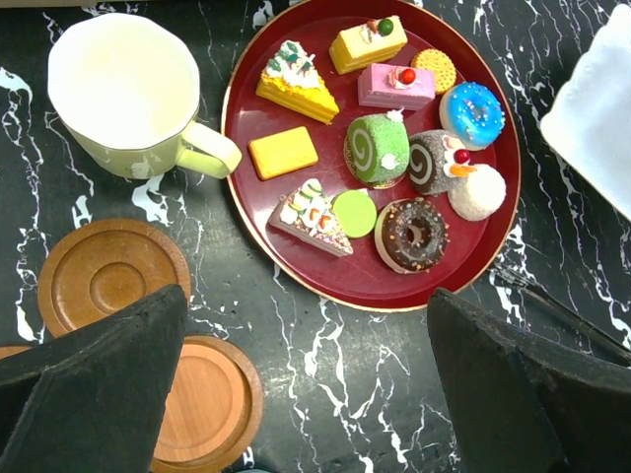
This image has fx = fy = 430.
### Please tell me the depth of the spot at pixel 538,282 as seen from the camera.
46 centimeters

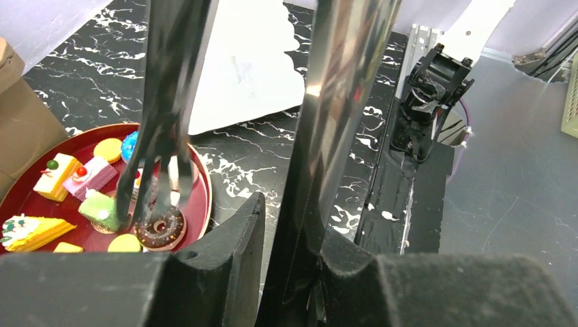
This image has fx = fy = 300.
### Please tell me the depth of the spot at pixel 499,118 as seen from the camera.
59 centimeters

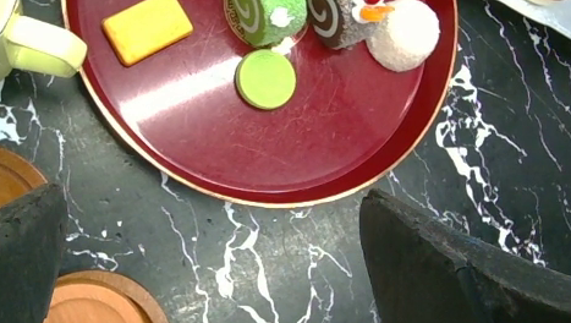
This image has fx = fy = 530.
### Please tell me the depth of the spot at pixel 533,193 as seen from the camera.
48 centimeters

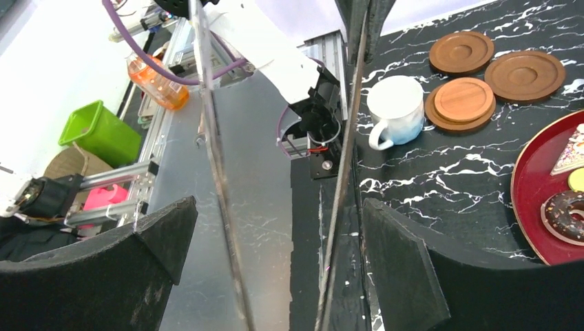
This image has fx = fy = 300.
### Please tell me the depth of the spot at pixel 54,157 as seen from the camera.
187 centimeters

